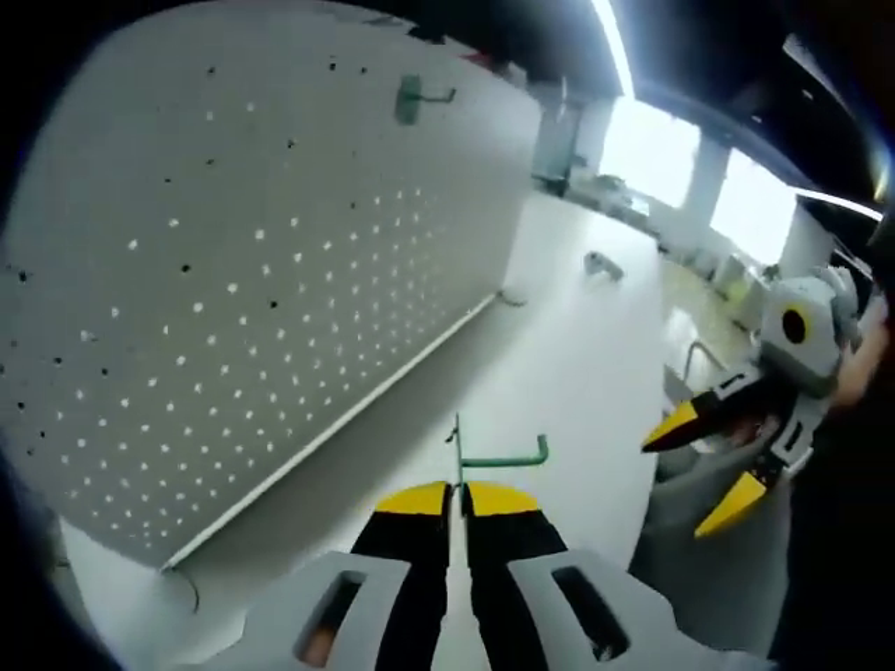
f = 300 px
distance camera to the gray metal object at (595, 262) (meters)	0.744
